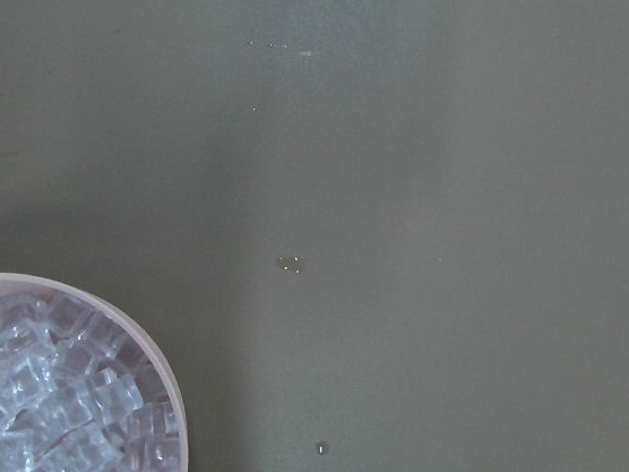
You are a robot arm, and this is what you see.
[INFO] camera range to the spot at pixel (474,27) (inches): 15.3
[INFO] camera range to the spot at pixel (101,32) (inches): 14.9
[INFO] camera range to the spot at pixel (126,205) (inches): 14.8
[INFO] camera range to the spot at pixel (540,171) (inches): 15.3
[INFO] camera range to the spot at pixel (266,18) (inches): 15.1
